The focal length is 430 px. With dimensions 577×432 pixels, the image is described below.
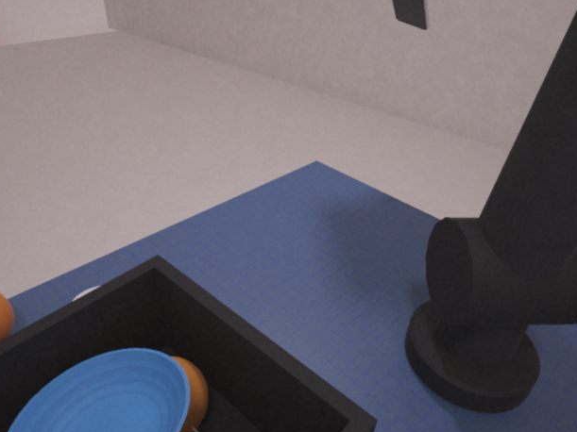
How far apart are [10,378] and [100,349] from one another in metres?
0.080

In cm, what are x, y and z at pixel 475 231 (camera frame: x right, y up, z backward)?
(16.8, -1.4, -39.5)

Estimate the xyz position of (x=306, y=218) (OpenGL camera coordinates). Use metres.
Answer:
(0.030, -0.004, -0.723)

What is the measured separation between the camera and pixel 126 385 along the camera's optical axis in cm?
37.2

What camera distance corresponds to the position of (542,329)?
1.811ft

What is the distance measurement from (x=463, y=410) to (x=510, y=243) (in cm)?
19.7

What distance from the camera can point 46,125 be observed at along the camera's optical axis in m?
2.500

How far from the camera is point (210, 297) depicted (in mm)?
400

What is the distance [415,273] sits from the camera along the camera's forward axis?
62.6cm

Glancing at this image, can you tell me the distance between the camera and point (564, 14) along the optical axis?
6.906 feet

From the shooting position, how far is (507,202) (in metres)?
0.357

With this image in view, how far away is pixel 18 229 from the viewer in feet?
5.551

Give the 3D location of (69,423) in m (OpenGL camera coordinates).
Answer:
(-0.175, -0.166, -0.347)

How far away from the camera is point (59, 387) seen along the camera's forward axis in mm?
358
